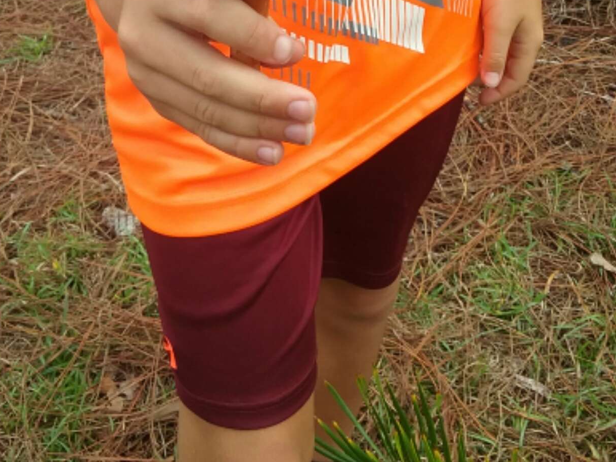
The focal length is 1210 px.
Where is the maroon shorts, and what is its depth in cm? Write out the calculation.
Location: (283, 275)
Opposite edges: (177, 386), (460, 107)
Apparent size = √((460 − 177)² + (386 − 107)²) = 397 px
Physical size ≈ 28.3 cm
Depth = focal length × physical size ÷ apparent size = 1210 × 28.3 ÷ 397 = 86.3 cm
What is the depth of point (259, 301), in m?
0.85
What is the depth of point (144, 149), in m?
0.84
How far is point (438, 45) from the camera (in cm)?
96.9
